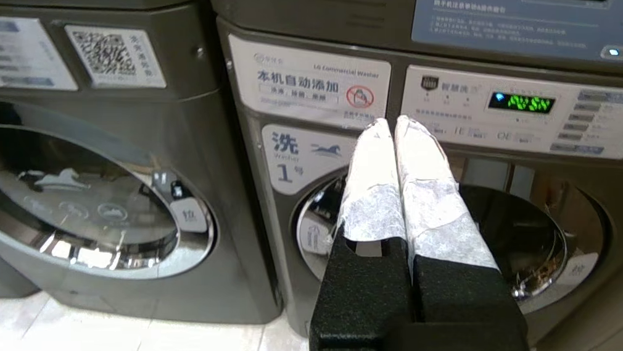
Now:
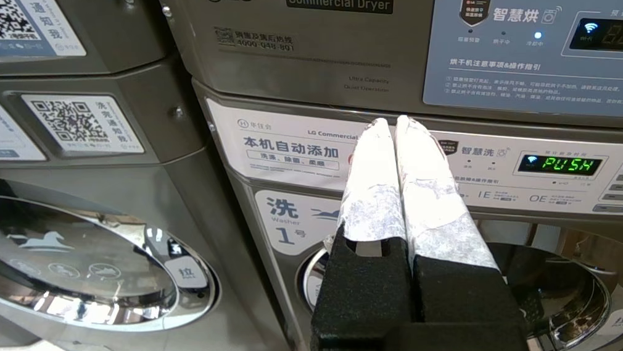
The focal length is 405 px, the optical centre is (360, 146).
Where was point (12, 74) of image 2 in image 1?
[61, 4]
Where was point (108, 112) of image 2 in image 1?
[139, 46]
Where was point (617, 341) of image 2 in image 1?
[577, 292]
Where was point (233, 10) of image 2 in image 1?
out of view
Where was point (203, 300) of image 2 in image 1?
[201, 245]
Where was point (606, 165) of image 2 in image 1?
[559, 104]
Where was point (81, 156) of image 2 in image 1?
[108, 88]
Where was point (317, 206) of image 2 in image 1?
[316, 141]
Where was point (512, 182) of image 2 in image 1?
[483, 119]
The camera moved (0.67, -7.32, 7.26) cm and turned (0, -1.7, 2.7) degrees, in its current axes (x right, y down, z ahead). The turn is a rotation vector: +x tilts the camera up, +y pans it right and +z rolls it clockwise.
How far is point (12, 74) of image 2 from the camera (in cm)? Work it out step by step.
Match in image 1: (61, 4)
Lens distortion: small
Corrected for the turn = (61, 4) rotated by (0, 1.7, -2.7) degrees = (73, 21)
Parallax in x = 73 - 12 = 61 px
Pixels from centre = 73 - 360 = -287 px
Depth = (focal length · move right - pixels from centre · move ahead) / parallax = (405 · 0.67 - (-287) · 7.26) / 61 = (271.35 - (-2083.62)) / 61 = 2354.97 / 61 = 38.6 cm
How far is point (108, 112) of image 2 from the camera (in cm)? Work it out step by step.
Match in image 1: (139, 46)
Lens distortion: small
Corrected for the turn = (139, 46) rotated by (0, 1.7, -2.7) degrees = (150, 58)
Parallax in y = 58 - 112 = -54 px
Pixels from centre = 58 - 146 = -88 px
Depth = (focal length · move down - pixels from centre · move ahead) / parallax = (405 · (-7.32) - (-88) · 7.26) / (-54) = (-2964.6 - (-638.88)) / (-54) = -2325.72 / (-54) = 43.1 cm
